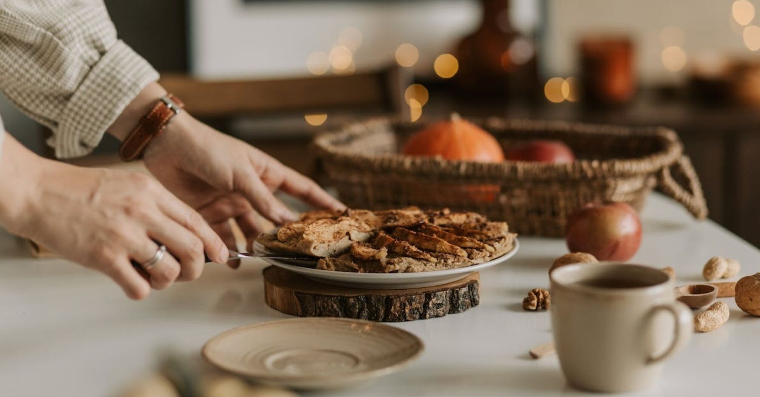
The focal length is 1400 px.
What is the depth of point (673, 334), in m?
1.03
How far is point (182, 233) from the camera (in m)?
1.14
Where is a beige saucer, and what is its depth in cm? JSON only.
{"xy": [314, 351], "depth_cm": 110.4}
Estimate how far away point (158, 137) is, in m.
1.43
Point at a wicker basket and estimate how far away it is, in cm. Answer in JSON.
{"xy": [512, 181], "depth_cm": 149.6}
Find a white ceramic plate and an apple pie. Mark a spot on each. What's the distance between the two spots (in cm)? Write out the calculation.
White ceramic plate: at (388, 278), depth: about 120.1 cm
Apple pie: at (393, 239), depth: about 124.4 cm
Offset in the image plane: about 3.2 cm
Depth offset = 124.4 - 120.1 = 4.3 cm
Total distance = sqrt(offset in the image plane^2 + depth offset^2) = sqrt(3.2^2 + 4.3^2) = 5.4 cm
